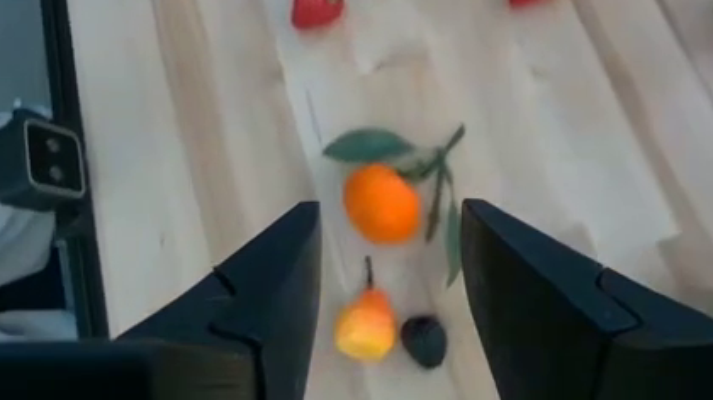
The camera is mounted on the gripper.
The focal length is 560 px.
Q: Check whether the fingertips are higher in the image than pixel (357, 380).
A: yes
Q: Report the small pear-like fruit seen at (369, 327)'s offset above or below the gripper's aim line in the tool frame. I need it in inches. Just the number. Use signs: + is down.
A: 5
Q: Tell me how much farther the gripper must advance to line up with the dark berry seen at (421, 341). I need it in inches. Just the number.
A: 5
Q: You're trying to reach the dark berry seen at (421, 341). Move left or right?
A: right
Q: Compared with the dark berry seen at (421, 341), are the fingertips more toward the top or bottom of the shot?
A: top
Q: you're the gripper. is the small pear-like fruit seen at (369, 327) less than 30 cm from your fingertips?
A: yes
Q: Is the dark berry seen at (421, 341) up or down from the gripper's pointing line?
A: down
